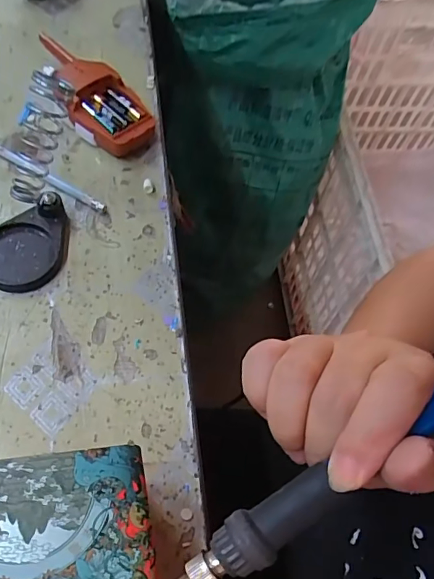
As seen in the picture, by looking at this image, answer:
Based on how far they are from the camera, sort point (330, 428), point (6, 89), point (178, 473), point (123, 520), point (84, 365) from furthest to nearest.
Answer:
point (6, 89), point (84, 365), point (178, 473), point (123, 520), point (330, 428)

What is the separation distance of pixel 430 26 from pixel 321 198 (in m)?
0.483

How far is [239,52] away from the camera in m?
0.737

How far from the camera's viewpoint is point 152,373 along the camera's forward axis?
0.348 metres

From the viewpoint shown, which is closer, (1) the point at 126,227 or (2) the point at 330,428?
(2) the point at 330,428

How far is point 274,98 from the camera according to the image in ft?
2.618

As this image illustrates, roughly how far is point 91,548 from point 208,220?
0.737 meters

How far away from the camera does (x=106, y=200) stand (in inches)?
17.20

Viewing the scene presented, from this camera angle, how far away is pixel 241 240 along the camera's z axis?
3.005ft

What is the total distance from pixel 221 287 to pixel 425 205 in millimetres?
751

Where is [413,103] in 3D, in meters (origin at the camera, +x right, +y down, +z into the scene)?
(0.456, -0.422, 1.392)

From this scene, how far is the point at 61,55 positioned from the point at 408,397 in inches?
19.15

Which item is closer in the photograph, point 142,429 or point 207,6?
point 142,429

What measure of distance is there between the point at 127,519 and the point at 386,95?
1.346m

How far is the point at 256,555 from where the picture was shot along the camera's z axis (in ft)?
0.540

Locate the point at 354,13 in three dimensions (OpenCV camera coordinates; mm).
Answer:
(170, -352, 778)

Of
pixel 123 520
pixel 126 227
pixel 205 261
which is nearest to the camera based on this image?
pixel 123 520

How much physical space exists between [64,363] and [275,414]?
0.206 metres

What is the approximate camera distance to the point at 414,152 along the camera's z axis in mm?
1518

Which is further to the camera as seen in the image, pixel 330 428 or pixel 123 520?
pixel 123 520

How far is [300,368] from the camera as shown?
18.7 cm

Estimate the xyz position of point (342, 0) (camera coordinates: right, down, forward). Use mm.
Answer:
(147, -354, 747)

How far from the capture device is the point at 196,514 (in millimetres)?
292
